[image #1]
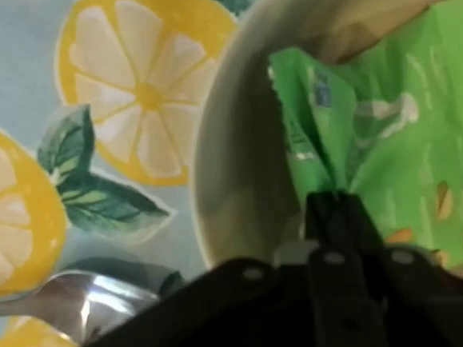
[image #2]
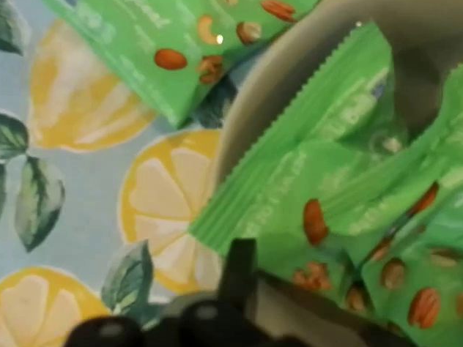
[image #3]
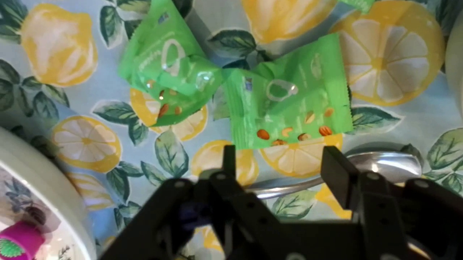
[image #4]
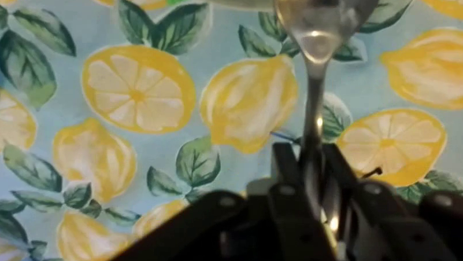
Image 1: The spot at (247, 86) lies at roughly 17.2 centimetres from the camera.
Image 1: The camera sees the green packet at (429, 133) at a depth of 18.1 centimetres.
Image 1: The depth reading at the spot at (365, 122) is 17.8 centimetres.
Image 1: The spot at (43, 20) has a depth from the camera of 21.6 centimetres.
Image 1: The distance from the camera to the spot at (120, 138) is 22.7 centimetres.
